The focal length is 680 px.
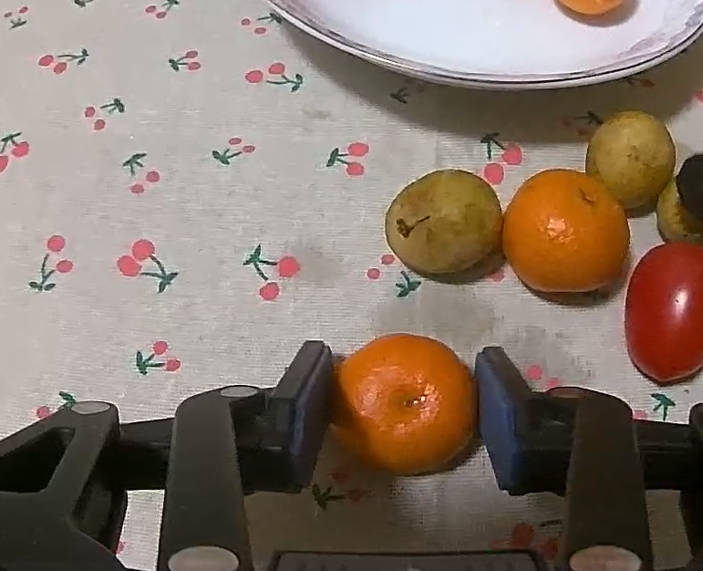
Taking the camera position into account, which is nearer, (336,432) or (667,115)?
(336,432)

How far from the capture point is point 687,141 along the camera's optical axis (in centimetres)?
20.9

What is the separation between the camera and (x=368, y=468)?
167 millimetres

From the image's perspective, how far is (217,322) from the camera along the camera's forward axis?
184mm

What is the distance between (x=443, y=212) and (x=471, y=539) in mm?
83

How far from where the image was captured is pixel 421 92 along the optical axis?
0.217 meters

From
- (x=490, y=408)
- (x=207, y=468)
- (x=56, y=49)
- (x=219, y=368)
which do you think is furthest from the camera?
(x=56, y=49)

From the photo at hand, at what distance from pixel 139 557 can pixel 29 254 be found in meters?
0.095

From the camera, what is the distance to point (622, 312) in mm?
183

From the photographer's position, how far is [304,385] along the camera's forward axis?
12.5 cm

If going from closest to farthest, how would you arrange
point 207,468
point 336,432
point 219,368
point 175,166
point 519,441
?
1. point 207,468
2. point 519,441
3. point 336,432
4. point 219,368
5. point 175,166

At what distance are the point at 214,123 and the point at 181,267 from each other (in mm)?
52

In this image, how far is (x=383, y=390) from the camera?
0.478 feet

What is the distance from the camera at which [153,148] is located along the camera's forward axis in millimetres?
208

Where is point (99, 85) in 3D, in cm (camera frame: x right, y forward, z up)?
(-8.9, 22.0, 6.8)

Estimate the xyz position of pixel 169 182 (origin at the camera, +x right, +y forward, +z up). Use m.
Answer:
(-0.056, 0.203, 0.031)

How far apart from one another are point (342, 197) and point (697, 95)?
0.447 feet

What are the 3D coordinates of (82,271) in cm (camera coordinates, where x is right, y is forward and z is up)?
(-7.9, 18.9, 0.3)

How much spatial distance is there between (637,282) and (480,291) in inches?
1.72

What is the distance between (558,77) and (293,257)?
0.090 m

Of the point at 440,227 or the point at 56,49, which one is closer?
the point at 440,227

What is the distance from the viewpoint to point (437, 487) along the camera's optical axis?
16.4cm
